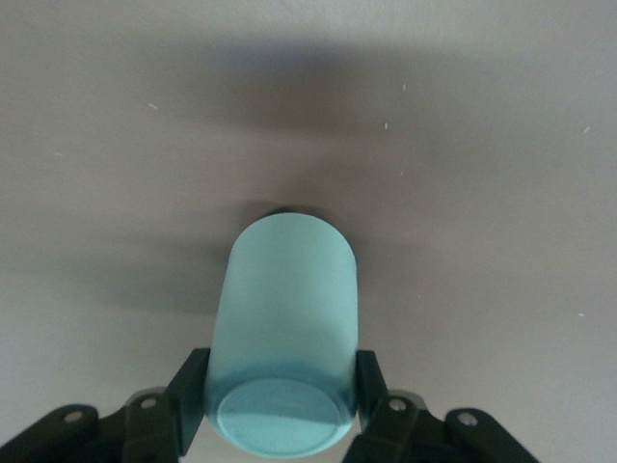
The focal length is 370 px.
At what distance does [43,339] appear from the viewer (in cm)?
25.5

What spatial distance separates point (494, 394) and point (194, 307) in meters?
0.221

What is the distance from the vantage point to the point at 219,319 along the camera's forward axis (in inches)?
6.03

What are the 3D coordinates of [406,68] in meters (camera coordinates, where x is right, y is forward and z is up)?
(0.042, 0.165, 0.073)

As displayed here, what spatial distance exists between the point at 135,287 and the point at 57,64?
127 millimetres

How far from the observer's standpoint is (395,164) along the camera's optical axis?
18.6cm

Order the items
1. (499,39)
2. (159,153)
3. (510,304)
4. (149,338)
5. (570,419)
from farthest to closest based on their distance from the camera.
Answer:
(570,419) > (149,338) > (510,304) > (159,153) > (499,39)

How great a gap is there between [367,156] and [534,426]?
25.6 cm

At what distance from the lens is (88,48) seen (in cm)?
16.4

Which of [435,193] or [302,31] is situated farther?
[435,193]

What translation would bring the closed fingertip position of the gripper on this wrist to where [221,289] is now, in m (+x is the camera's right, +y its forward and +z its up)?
(-0.044, 0.065, 0.025)

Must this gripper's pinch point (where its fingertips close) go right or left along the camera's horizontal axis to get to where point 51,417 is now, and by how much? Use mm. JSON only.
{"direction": "left", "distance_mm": 63}

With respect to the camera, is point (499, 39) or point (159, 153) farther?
point (159, 153)

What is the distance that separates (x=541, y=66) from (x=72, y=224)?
0.250 metres

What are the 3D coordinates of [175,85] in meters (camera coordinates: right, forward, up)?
(-0.062, 0.171, 0.068)

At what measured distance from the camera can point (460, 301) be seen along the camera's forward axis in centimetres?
22.7

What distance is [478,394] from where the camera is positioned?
0.881ft

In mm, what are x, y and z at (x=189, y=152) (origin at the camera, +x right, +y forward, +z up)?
(-61, 187, 40)

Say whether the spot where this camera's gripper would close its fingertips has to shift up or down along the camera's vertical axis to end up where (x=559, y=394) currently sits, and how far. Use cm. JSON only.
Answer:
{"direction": "down", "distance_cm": 5.6}

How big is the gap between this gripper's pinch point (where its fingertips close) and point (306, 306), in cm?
3.9

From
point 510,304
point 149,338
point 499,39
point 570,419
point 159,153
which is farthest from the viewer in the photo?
point 570,419

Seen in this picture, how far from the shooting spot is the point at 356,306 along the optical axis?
171 mm

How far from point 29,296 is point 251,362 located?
0.638ft

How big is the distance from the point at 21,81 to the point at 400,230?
19.9cm

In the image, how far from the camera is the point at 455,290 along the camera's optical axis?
8.79 inches

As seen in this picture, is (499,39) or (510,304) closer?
(499,39)

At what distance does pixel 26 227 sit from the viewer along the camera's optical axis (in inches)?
8.30
